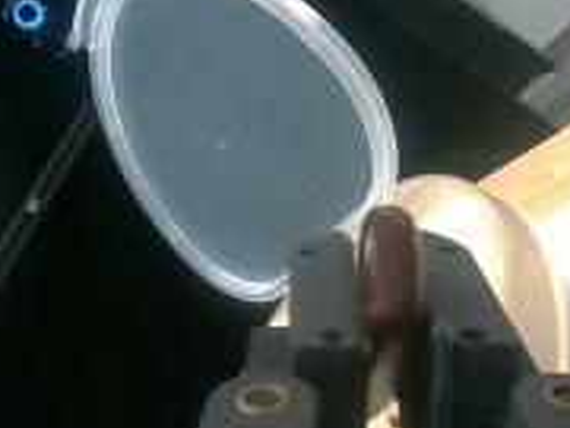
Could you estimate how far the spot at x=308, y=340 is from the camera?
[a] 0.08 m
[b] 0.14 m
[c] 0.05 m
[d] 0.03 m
[a]

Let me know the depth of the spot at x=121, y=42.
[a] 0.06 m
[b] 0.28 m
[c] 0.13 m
[b]

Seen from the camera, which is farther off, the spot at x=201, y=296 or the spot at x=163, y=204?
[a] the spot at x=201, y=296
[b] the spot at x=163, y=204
[a]

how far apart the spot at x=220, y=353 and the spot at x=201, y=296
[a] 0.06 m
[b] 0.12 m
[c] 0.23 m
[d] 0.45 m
[b]

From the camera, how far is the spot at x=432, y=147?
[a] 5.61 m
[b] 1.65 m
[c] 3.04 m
[b]

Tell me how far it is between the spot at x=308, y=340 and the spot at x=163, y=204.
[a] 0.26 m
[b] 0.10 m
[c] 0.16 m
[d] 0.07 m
[a]

